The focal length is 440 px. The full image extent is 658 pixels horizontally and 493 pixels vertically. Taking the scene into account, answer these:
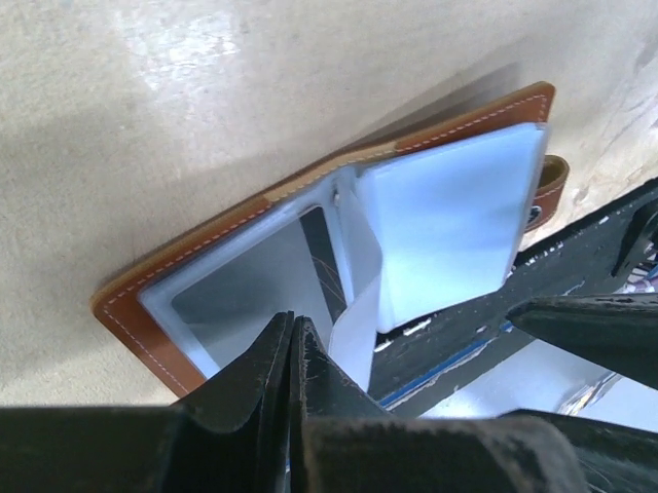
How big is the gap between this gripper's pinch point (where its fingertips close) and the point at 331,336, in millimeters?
30

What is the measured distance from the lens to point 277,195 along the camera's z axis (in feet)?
0.429

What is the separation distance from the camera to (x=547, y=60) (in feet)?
0.552

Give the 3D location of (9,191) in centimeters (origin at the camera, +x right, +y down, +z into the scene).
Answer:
(-6.9, -1.2, 9.3)

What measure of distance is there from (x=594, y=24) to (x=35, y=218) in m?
0.200

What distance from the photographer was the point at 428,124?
153 mm

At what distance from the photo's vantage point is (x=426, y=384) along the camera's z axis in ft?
0.939

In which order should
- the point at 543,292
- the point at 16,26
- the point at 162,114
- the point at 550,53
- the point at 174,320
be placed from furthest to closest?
the point at 543,292 → the point at 550,53 → the point at 174,320 → the point at 162,114 → the point at 16,26

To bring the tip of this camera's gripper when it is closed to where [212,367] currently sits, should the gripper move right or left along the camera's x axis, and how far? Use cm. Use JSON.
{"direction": "left", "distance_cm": 2.8}

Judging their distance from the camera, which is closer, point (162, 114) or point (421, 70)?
point (162, 114)

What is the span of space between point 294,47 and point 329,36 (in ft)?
0.034

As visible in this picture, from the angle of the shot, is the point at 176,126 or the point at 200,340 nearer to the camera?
the point at 176,126

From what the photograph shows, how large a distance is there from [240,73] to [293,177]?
3.7 centimetres

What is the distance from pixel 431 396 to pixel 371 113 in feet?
0.753

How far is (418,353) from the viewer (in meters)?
0.259

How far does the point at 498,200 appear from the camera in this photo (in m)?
0.160

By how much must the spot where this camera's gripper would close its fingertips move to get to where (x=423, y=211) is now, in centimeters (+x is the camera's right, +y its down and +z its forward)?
(4.5, -3.8, 0.7)

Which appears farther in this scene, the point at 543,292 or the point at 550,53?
the point at 543,292

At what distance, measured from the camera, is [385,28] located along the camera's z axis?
0.121m

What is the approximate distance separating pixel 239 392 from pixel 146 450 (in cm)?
5.2

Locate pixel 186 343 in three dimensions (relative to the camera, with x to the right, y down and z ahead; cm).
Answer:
(-4.5, 3.1, 13.7)

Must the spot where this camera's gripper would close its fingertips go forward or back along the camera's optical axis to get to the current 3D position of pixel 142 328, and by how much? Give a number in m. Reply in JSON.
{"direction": "back", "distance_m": 0.021}

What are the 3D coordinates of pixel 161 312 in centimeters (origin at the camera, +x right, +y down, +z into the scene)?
(-4.9, 1.9, 12.7)

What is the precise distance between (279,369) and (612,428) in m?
0.081

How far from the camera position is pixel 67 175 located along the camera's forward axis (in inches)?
3.86

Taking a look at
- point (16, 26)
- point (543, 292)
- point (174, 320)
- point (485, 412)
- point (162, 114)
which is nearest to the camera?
point (16, 26)

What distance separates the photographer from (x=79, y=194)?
10.2 cm
